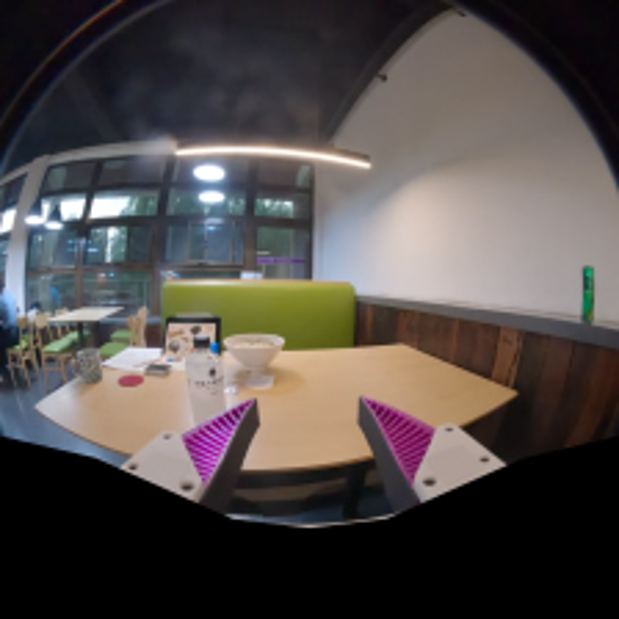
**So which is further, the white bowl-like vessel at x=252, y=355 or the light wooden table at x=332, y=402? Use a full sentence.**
Of the white bowl-like vessel at x=252, y=355 and the light wooden table at x=332, y=402, the one with the larger depth is the white bowl-like vessel.

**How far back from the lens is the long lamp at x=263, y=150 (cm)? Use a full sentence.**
Seen from the camera, the long lamp at x=263, y=150 lies at a depth of 114.1 centimeters.

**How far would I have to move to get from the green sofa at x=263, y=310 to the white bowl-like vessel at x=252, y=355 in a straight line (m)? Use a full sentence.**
Between the green sofa at x=263, y=310 and the white bowl-like vessel at x=252, y=355, the distance is 0.869 meters.

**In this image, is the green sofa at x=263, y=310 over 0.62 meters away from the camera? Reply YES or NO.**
YES

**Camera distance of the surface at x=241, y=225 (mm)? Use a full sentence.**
The surface at x=241, y=225 has a depth from the camera of 3201 millimeters.

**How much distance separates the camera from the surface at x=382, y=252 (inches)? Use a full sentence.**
Relative to the camera, the surface at x=382, y=252 sits at a depth of 69.5 inches.

